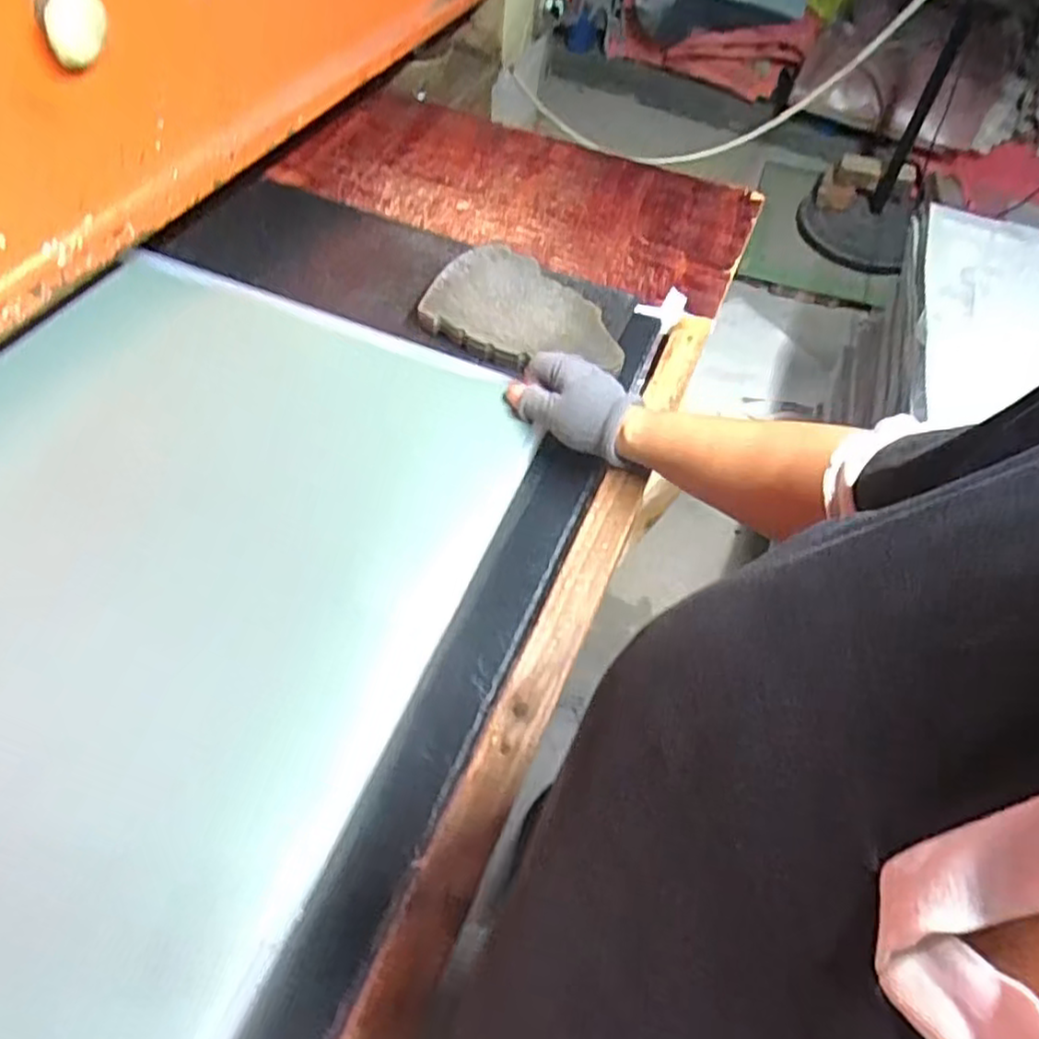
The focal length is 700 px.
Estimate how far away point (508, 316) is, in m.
0.631
